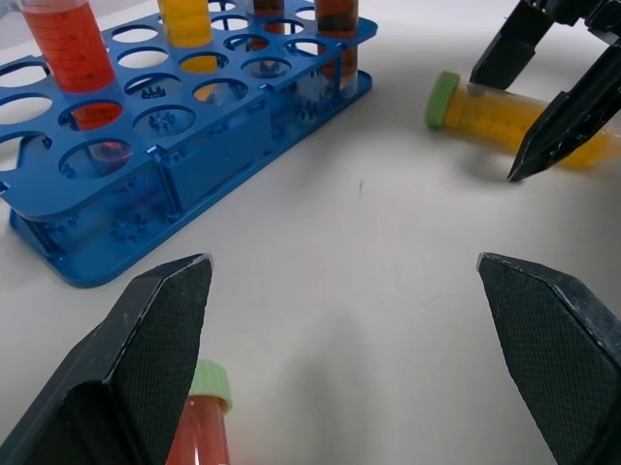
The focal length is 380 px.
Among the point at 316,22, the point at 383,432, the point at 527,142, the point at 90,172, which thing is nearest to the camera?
the point at 383,432

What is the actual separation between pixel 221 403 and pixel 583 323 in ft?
0.326

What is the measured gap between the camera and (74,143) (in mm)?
167

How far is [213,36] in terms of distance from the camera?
24.2cm

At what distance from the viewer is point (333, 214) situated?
19.9cm

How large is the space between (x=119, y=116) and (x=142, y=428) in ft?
0.529

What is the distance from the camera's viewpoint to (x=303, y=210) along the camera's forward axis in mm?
202

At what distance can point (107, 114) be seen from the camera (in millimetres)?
192

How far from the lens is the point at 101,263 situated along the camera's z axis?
0.173 m

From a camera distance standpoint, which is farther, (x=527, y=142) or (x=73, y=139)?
(x=527, y=142)

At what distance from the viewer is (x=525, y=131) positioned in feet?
0.736

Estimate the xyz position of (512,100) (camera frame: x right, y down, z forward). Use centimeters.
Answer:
(12.1, -8.0, 22.7)

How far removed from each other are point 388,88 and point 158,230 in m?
0.201

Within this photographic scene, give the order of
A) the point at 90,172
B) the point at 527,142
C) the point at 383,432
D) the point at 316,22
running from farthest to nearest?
the point at 316,22, the point at 527,142, the point at 90,172, the point at 383,432

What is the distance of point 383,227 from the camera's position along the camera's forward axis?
0.629 feet

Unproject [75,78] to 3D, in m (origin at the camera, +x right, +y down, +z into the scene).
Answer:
(-0.119, -0.079, 0.191)

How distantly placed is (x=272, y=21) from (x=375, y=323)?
21.9 cm

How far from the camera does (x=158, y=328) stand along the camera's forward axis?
69 mm

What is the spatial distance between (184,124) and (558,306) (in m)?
0.172

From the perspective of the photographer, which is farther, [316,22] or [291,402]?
[316,22]

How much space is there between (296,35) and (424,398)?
0.224 meters

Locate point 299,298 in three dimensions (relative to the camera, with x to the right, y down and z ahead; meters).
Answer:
(-0.005, 0.028, 0.163)

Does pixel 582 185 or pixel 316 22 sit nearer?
pixel 582 185
